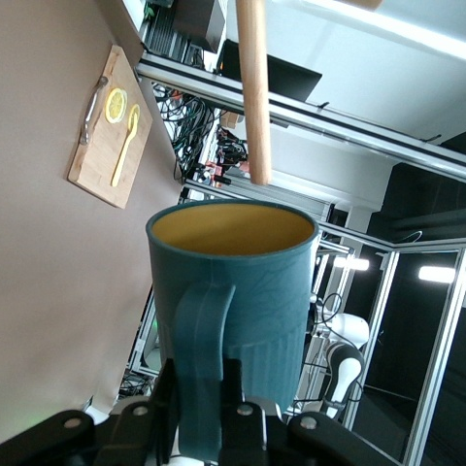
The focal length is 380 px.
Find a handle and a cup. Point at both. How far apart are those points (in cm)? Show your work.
Handle: pixel (252, 23), depth ≈ 13.6 cm
Cup: pixel (233, 261), depth ≈ 14.1 cm
Difference across the image ≈ 8.7 cm
Depth difference = 14.1 - 13.6 = 0.5 cm
Straight-line distance = √(difference across the image² + depth difference²) = √(8.7² + 0.5²) = 8.7 cm
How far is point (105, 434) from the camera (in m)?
0.110
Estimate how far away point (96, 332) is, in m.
1.105
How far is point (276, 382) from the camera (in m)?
0.171
